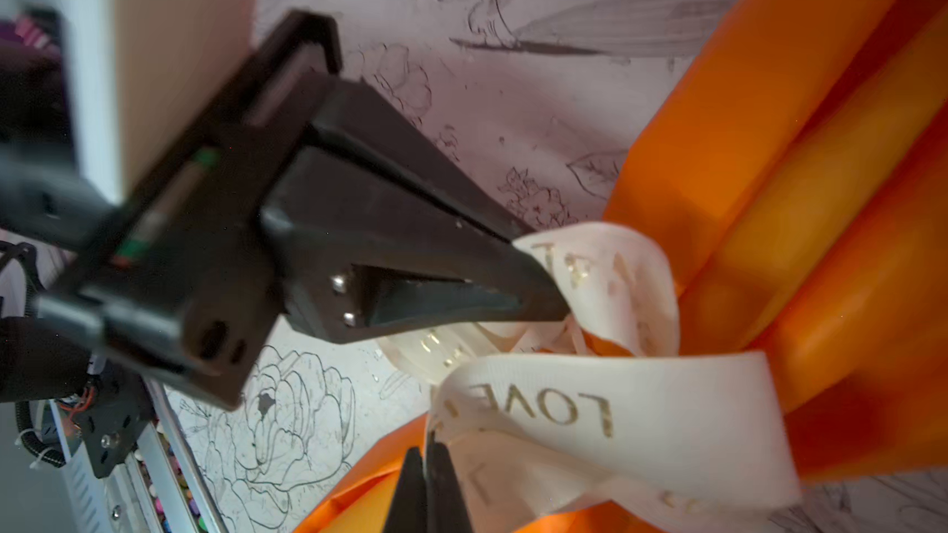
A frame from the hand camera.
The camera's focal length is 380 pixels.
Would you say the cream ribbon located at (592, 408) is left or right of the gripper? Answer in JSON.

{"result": "right"}

